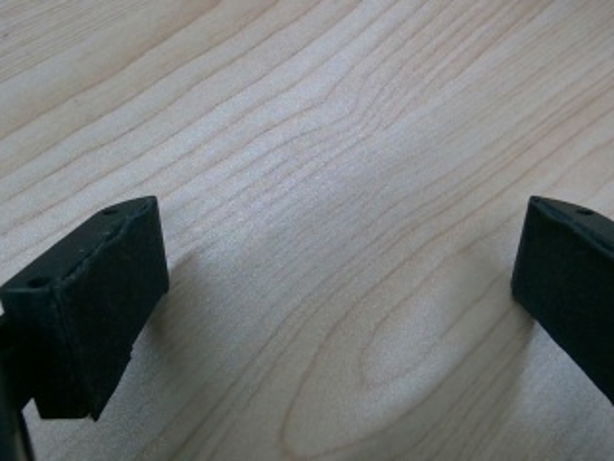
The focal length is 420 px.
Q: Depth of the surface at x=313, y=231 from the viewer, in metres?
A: Roughly 0.105 metres
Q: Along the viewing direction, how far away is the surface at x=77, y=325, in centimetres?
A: Roughly 6.1 centimetres
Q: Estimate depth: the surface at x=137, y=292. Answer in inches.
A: Roughly 3.1 inches
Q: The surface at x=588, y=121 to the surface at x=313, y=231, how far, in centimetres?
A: Roughly 8.8 centimetres
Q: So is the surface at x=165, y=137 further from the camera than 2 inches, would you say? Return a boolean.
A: True
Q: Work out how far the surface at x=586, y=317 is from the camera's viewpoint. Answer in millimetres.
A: Roughly 73 millimetres
